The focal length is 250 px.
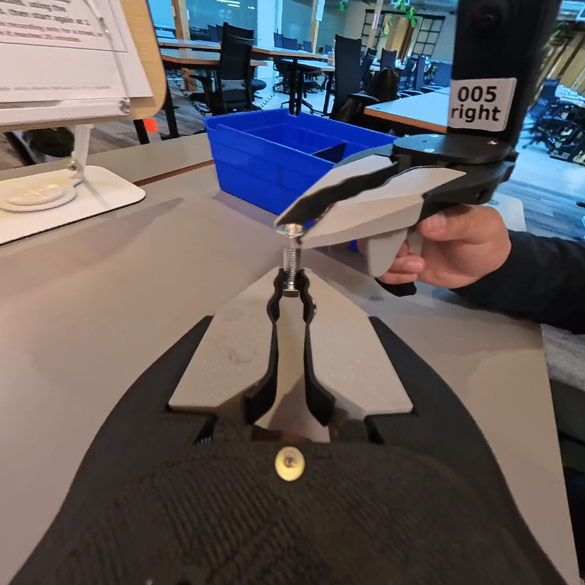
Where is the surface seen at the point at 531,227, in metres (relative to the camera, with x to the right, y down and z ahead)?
(2.229, -0.607, 2.292)

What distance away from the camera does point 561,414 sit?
0.369 m

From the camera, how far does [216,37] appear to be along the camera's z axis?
13.549ft

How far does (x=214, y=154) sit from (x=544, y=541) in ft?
1.674

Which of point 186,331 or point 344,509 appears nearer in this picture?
point 344,509

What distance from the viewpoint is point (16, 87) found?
22.0 centimetres

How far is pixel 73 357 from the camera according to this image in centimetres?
19.3

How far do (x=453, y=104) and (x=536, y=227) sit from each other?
308.4 centimetres

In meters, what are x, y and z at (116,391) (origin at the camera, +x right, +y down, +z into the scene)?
(-0.129, 0.072, 0.180)

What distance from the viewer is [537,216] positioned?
2494 millimetres

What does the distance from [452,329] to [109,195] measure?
0.490 meters

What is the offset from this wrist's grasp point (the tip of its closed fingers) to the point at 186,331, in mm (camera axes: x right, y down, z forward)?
(-95, 49, 70)

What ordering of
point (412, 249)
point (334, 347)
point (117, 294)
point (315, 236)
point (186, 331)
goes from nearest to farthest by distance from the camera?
1. point (334, 347)
2. point (315, 236)
3. point (412, 249)
4. point (186, 331)
5. point (117, 294)

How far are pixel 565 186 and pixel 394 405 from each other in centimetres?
506.4

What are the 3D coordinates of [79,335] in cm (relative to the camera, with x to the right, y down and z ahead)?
(-18.0, 3.7, 20.7)

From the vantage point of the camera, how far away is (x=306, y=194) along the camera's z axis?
0.137m

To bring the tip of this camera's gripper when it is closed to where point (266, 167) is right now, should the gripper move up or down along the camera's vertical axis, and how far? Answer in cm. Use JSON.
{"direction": "up", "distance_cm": 15.8}

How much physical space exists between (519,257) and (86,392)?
38.6cm

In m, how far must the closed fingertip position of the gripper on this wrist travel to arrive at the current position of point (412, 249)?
0.109

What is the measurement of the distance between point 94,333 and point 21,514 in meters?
0.118

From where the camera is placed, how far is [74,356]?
0.636 feet

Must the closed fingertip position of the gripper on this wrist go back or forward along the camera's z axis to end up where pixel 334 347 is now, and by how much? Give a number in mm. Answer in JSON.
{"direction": "back", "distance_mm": 71}

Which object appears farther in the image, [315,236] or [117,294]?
[117,294]

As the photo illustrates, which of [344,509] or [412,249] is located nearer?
[344,509]

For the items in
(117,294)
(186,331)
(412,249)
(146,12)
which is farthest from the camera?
(146,12)

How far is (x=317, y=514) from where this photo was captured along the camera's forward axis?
0.043 metres

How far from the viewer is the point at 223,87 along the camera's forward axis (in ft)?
7.973
